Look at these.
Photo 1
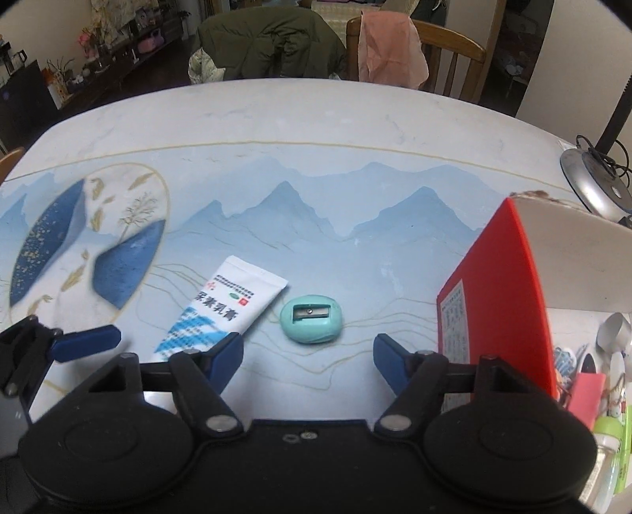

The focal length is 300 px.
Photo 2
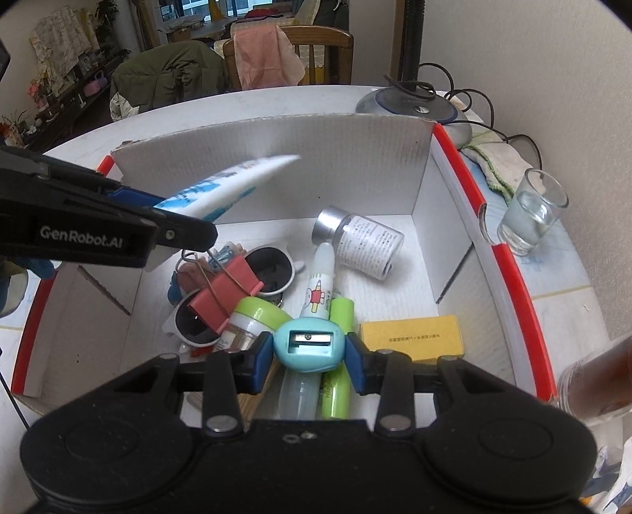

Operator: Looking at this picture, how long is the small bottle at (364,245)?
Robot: ~0.068 metres
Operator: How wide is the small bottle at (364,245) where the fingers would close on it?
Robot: ~0.043 metres
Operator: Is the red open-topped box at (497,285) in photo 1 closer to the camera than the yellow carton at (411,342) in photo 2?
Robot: yes
